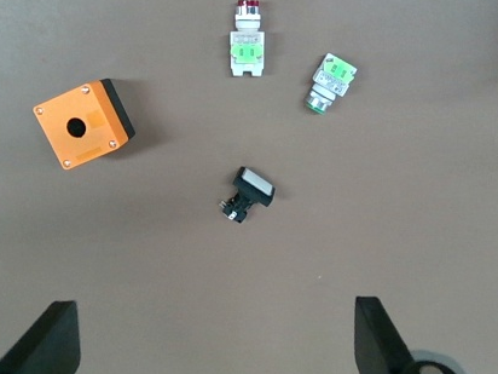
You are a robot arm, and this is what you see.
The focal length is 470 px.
1. How far to go forward till I'm level with the red button at (247, 41)?
a) 17 cm b) 8 cm c) 36 cm
c
2. How far must the end effector travel sideways and vertically to aim directly at the orange box at (82, 125)?
a) left: 17 cm / up: 4 cm b) right: 17 cm / down: 4 cm c) right: 17 cm / up: 4 cm d) left: 17 cm / down: 4 cm
a
3. Would the jaws have to travel up or down in the wrist-cam image to be aimed directly at the red button at (247, 41)?
a) down b) up
b
4. How far ahead of the fingertips, along the approach axis, is the orange box at (82, 125)?
a) 35 cm b) 68 cm
a
